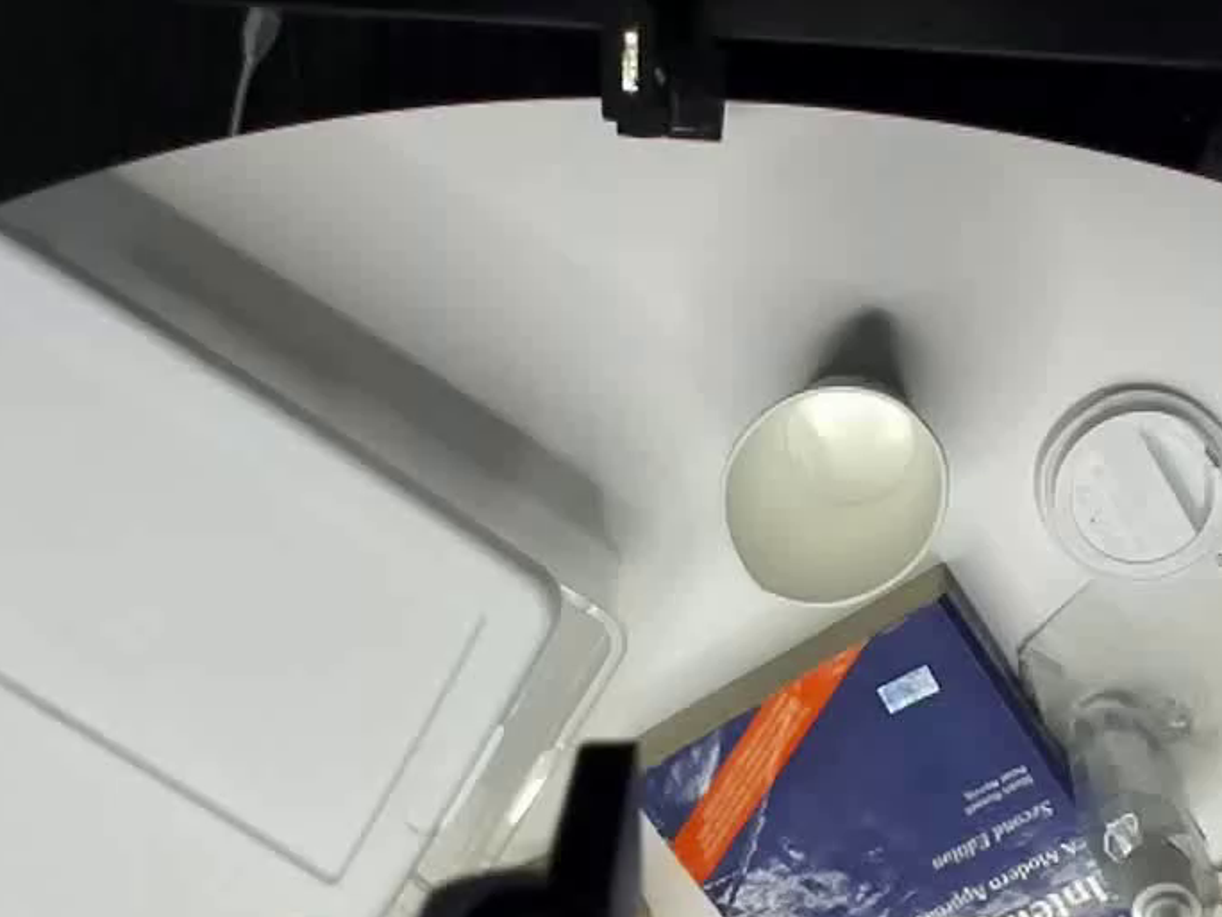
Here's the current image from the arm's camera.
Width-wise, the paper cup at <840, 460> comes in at 9 cm.
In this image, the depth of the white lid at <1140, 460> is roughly 59 cm.
